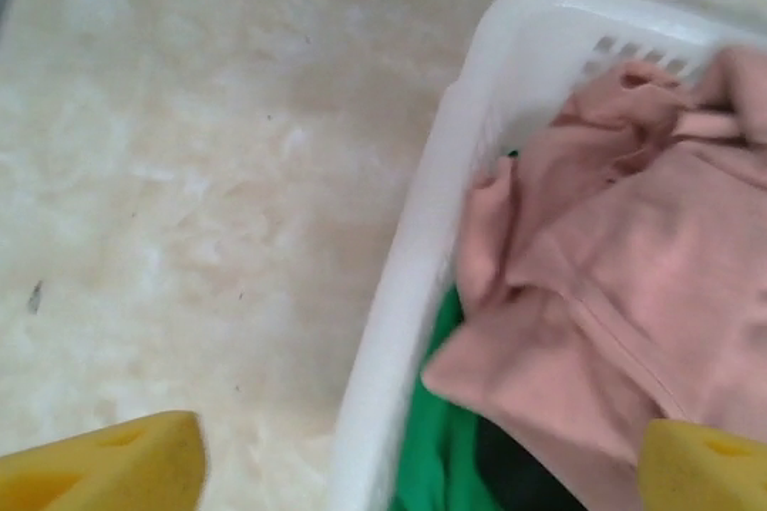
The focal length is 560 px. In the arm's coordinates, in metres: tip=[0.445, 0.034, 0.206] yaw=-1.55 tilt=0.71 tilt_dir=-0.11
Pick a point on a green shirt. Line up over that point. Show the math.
Green shirt: at (448, 507)
Going straight down, the gripper lands at: (389, 414)
Offset right in the picture: about 0.022 m
Offset up in the picture: about -0.033 m
Picture right, in the arm's axes = (cos(yaw), sin(yaw)) = (cos(-1.55), sin(-1.55)) = (0.021, -1.000)
Picture up, in the arm's axes = (-sin(yaw), cos(yaw)) = (1.000, 0.021)
Move = offset right * picture right + offset up * picture up = 0.022 * (0.021, -1.000) + (-0.033) * (1.000, 0.021) = (-0.033, -0.023) m
Target = tip + move = (0.445, 0.034) + (-0.033, -0.023) = (0.412, 0.011) m
Distance to move = sqrt((-0.033)^2 + (-0.023)^2) = 0.040 m
Lined up before moving (within 0.02 m)? 0.040 >= 0.02, so no
